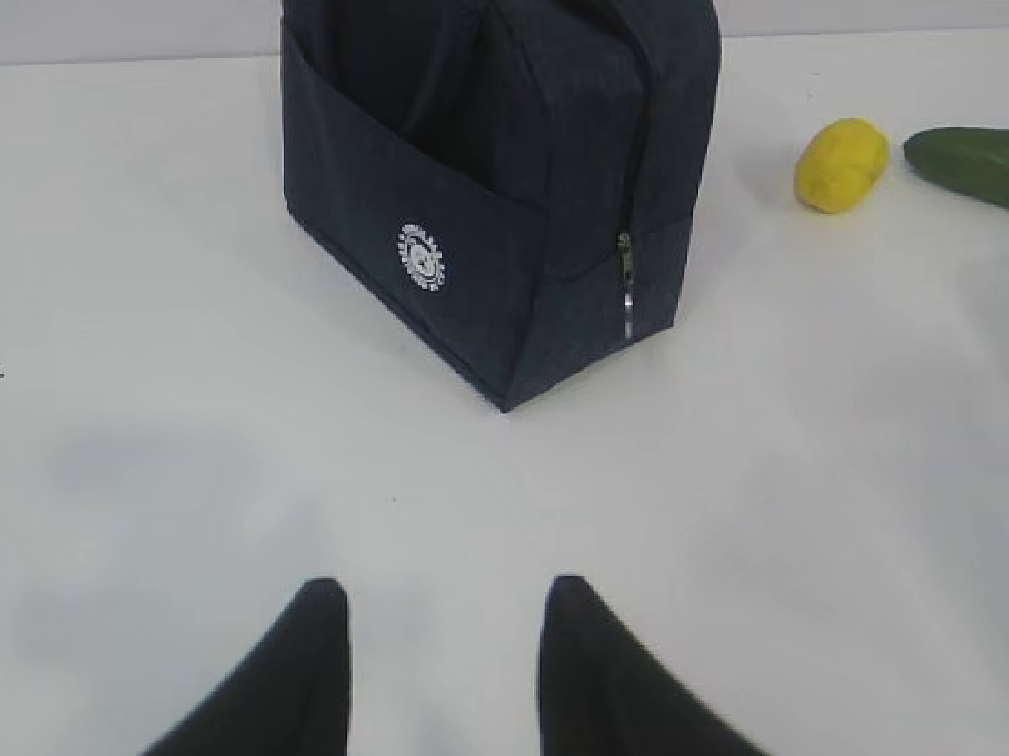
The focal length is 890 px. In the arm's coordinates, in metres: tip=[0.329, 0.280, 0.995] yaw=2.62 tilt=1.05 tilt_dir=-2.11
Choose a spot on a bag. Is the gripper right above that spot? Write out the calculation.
Bag: pixel (500, 164)
Where the gripper would land: below the image
Error right in the image ≈ 0.028 m
Error up in the image ≈ 0.248 m
Image right, in the arm's axes = (cos(yaw), sin(yaw)) = (cos(2.62), sin(2.62)) = (-0.867, 0.498)
Image up, in the arm's axes = (-sin(yaw), cos(yaw)) = (-0.498, -0.867)
Move = error right * image right + error up * image up = 0.028 * (-0.867, 0.498) + 0.248 * (-0.498, -0.867) = (-0.148, -0.201) m
Target = tip + move = (0.329, 0.280) + (-0.148, -0.201) = (0.181, 0.079) m
Length of the move = sqrt((-0.148)^2 + (-0.201)^2) = 0.250 m
Lined up (within 0.02 m)? 0.250 >= 0.02, so no
